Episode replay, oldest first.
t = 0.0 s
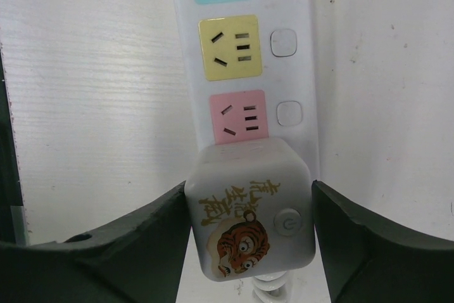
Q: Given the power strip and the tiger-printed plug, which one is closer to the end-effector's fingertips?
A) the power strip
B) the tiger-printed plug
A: B
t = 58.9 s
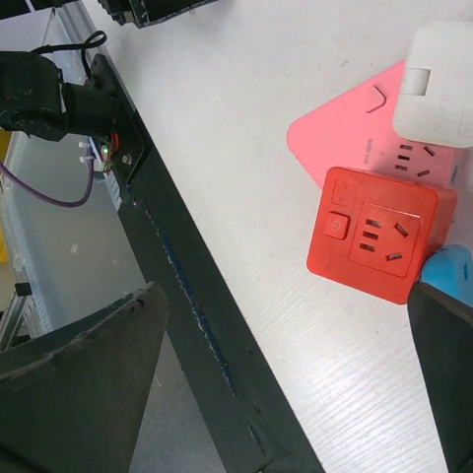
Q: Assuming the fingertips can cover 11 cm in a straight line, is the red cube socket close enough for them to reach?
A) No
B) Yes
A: B
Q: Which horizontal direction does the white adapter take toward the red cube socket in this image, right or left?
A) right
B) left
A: B
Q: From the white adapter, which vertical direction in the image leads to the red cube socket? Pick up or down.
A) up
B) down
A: B
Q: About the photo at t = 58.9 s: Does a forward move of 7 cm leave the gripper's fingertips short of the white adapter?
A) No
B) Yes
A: B
